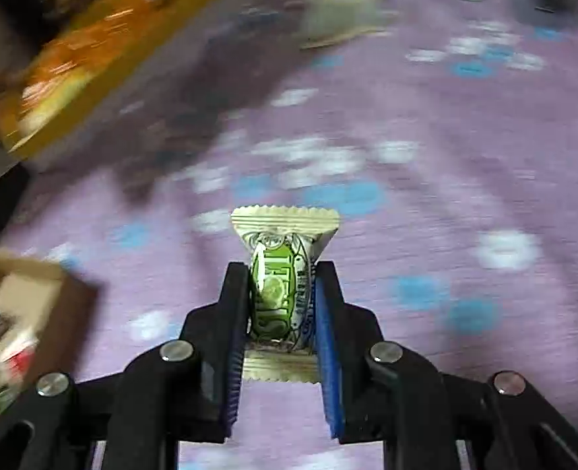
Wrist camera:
Question: camera distance: the green wrapped snack less than the surface at [103, 325]?
Answer: Yes.

Question: Do you see a cardboard box anywhere?
Answer: Yes.

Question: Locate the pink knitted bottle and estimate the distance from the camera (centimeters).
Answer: I can't spot any pink knitted bottle.

Question: When you look at this picture and think about how far things are from the camera, which would you say is nearer, the surface at [407, 280] or the surface at [522, 36]?
Answer: The surface at [407, 280].

Question: does the surface at [147, 369] exceed 3.8 centimeters in distance from the camera
Answer: Yes.

Question: In this picture, how far from the camera is the purple floral cloth at [511, 168]?
Answer: 19.8 centimeters.

Question: Tell me the distance from the viewpoint to the yellow tray at [148, 48].
Answer: 26.5 centimeters.

